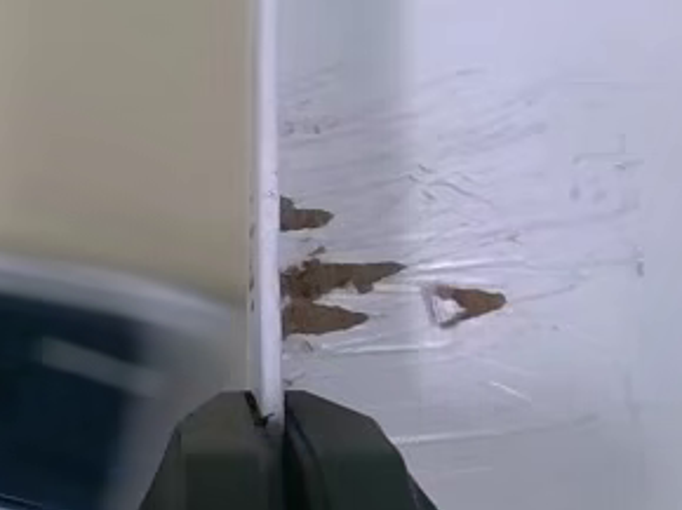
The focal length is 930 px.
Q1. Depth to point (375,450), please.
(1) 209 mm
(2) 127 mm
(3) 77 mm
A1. (3) 77 mm

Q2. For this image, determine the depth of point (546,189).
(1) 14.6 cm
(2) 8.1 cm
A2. (1) 14.6 cm

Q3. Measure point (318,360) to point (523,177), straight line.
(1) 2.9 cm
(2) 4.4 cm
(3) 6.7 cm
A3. (2) 4.4 cm

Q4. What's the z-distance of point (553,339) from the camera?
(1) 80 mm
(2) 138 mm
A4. (2) 138 mm

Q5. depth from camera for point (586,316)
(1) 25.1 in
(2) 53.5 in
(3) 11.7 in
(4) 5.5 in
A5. (4) 5.5 in

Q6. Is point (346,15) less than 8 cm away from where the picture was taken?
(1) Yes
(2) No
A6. (2) No

